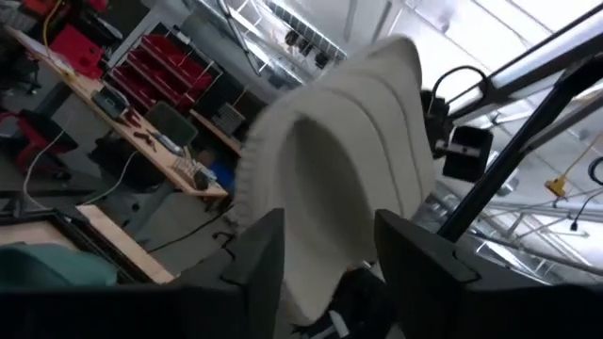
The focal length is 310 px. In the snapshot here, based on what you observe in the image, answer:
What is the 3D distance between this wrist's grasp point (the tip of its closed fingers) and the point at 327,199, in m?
0.058

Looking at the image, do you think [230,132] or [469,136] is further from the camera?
[230,132]

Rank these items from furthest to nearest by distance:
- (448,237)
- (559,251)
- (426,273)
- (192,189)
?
(559,251), (192,189), (448,237), (426,273)

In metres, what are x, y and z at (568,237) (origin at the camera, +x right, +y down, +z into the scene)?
(3.305, 0.819, 3.764)

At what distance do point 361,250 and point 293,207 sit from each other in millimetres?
51

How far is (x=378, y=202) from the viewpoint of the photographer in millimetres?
171

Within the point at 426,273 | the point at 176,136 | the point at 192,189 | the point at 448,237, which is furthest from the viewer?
the point at 176,136

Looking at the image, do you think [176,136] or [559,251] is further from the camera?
[559,251]

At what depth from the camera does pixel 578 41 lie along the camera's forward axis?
1114mm

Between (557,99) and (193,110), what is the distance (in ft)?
14.485

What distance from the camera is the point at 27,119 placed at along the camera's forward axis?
224.8 cm

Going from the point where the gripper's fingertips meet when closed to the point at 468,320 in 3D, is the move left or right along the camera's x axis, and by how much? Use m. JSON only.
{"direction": "right", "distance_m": 0.021}

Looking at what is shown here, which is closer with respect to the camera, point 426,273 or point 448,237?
point 426,273

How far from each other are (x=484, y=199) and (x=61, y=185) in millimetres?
2713

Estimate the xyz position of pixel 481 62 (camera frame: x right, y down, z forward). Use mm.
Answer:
(1604, -988, 2722)

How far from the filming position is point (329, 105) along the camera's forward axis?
153mm

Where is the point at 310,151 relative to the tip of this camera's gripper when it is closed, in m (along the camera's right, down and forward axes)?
(-0.007, -0.030, 0.047)

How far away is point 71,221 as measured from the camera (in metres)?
0.730

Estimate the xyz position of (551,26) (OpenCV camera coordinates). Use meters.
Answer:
(1.712, -1.005, 2.085)

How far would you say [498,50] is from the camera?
2516mm

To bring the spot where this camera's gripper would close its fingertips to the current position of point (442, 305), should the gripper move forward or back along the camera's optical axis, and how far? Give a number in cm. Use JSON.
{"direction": "back", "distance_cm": 4.5}

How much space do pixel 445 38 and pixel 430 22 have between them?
0.202 m

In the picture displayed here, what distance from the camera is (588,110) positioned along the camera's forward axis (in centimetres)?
58.3

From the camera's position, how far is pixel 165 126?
2722 mm

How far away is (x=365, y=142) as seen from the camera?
0.524 feet

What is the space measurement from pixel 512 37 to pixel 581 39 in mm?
1502

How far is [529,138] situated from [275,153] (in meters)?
0.744
